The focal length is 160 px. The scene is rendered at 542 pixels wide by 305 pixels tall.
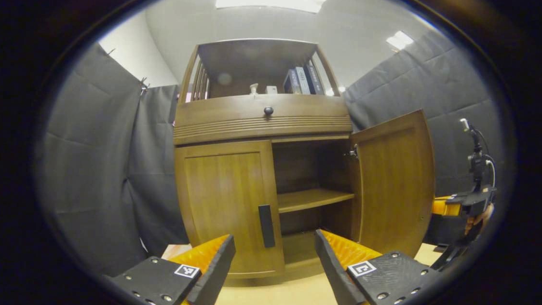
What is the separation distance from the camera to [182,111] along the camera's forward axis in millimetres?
328

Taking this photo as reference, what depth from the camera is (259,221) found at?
312 mm

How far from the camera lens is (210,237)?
0.287 m

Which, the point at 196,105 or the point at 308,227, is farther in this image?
the point at 308,227

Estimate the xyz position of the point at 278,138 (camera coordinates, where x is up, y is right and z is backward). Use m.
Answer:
(0.037, 0.017, -0.354)

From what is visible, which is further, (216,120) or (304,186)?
(304,186)

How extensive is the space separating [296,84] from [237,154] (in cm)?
40.4

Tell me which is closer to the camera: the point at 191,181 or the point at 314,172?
the point at 191,181

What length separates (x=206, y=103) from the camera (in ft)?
1.123

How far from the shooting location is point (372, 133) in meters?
0.303

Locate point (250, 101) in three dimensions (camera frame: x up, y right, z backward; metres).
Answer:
(0.141, -0.050, -0.356)

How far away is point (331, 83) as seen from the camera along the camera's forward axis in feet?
1.472

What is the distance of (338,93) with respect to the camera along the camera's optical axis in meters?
0.416

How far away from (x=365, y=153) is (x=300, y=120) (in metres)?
0.188

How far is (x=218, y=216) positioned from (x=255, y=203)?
0.092 meters

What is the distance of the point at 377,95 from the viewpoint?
1.969 ft

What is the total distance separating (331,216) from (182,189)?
1.645ft
